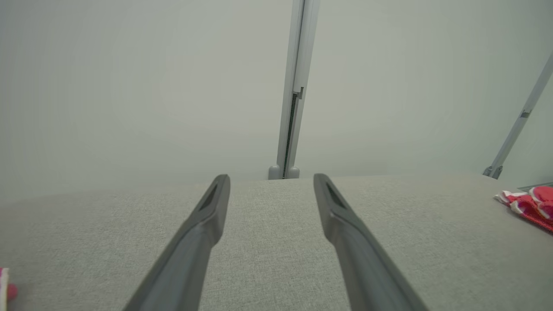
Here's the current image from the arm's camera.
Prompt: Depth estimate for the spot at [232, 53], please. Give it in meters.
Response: The depth is 0.552 m.

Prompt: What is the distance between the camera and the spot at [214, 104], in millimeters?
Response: It's roughly 602 mm from the lens.

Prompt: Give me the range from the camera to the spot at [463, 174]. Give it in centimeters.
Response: Looks like 52.4 cm.

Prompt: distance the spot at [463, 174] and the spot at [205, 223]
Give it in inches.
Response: They're about 26.6 in apart.

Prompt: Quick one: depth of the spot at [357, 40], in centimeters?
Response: Somewhere near 58.9 cm.

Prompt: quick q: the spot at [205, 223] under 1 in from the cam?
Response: No

